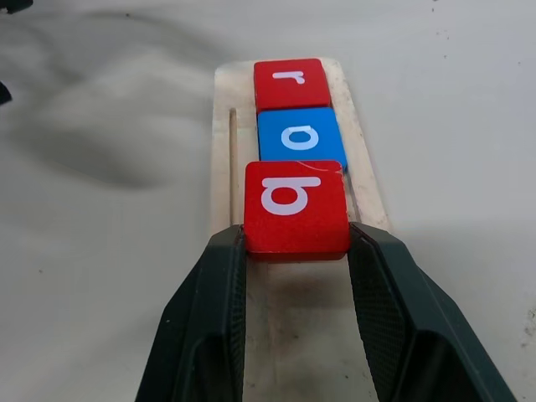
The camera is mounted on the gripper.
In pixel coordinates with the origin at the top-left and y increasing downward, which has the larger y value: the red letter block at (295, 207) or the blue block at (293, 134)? the red letter block
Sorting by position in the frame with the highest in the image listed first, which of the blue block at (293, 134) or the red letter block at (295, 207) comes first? the blue block
